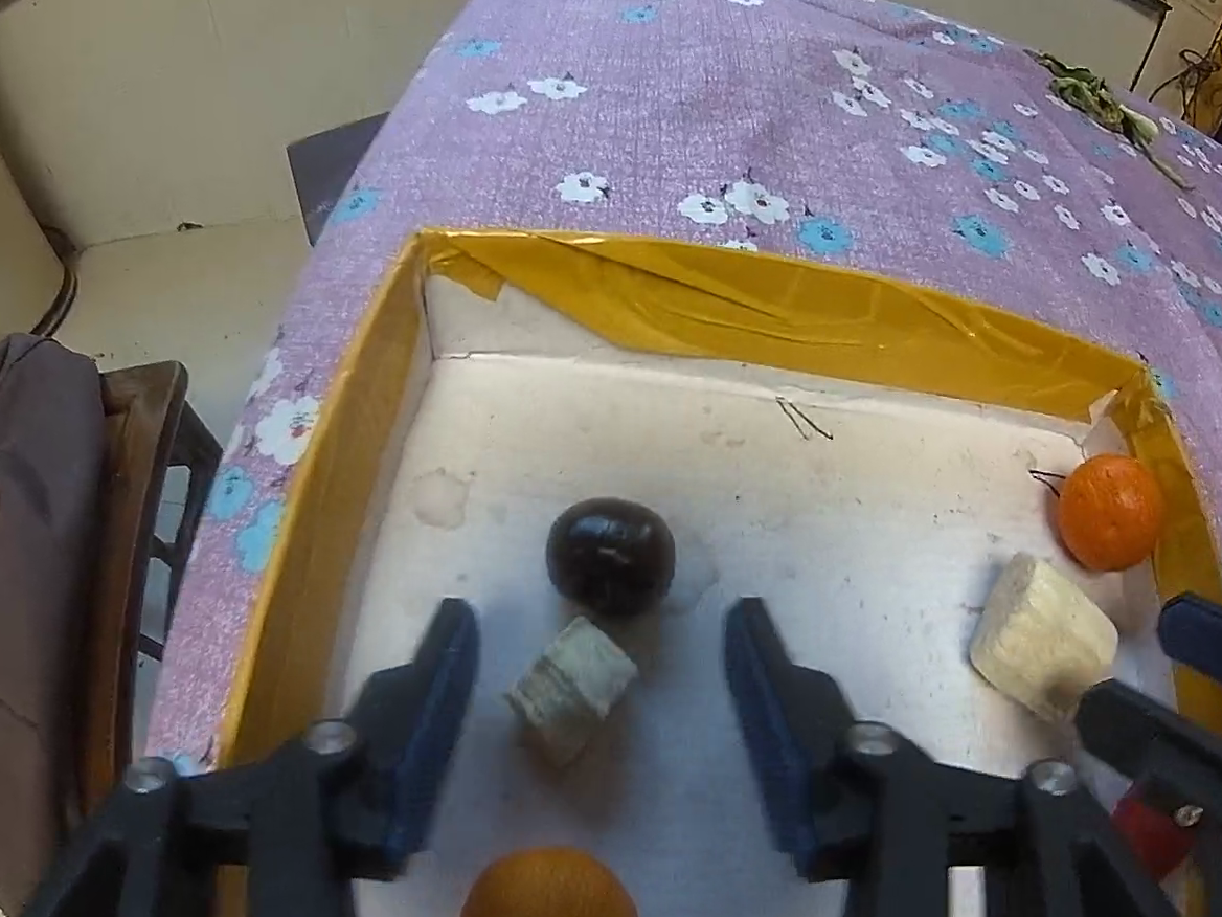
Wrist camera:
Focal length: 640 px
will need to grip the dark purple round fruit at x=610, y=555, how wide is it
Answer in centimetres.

2.7 centimetres

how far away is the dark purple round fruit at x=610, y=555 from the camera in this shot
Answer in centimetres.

12.8 centimetres

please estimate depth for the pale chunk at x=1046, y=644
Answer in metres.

0.116 metres

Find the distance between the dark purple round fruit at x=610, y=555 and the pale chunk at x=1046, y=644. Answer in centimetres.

10.4 centimetres

